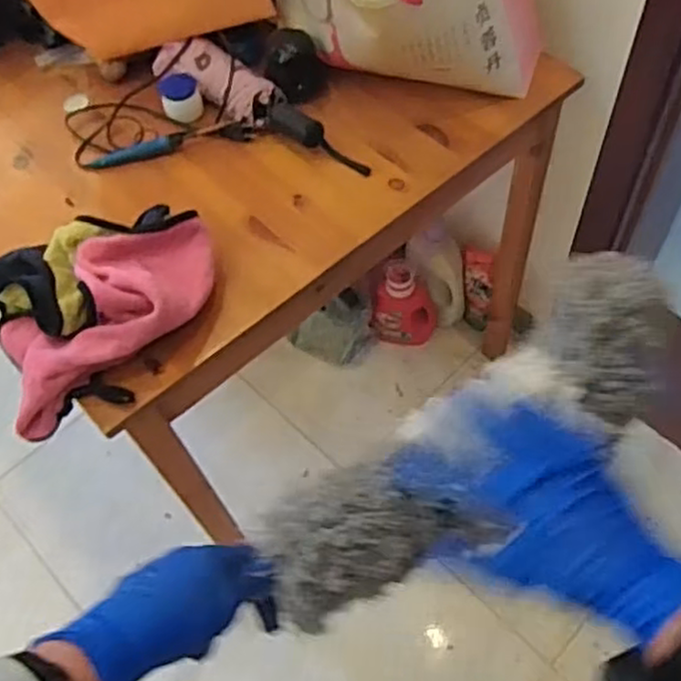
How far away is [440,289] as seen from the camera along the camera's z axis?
1.459 meters

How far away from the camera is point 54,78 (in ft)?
3.217

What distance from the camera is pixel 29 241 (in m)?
0.823

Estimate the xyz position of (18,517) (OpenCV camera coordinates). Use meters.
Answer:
(-0.583, 0.323, 1.379)

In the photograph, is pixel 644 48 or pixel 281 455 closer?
pixel 644 48

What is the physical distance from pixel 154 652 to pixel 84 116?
2.371ft

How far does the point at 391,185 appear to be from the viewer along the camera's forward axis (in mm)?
838

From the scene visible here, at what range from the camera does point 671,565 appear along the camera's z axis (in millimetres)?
391

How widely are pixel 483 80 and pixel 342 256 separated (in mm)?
302

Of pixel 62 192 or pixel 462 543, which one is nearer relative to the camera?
pixel 462 543

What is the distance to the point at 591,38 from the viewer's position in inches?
35.79

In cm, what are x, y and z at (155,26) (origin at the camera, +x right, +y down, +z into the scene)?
(-22.6, -39.3, 90.3)

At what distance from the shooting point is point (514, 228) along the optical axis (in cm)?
114.4

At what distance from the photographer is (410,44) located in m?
0.804

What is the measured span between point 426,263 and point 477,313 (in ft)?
0.571

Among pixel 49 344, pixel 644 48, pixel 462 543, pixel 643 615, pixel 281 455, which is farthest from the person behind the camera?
pixel 281 455

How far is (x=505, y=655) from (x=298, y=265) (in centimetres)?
80.7

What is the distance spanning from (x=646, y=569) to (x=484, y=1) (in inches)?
25.54

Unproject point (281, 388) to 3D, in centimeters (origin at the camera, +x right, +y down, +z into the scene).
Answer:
(-11.9, 10.0, 152.9)

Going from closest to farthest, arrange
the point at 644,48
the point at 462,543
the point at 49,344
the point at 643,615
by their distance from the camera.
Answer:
the point at 643,615 → the point at 462,543 → the point at 49,344 → the point at 644,48

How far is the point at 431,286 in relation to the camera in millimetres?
1452

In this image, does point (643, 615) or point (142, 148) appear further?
point (142, 148)

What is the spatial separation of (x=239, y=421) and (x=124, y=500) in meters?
0.263
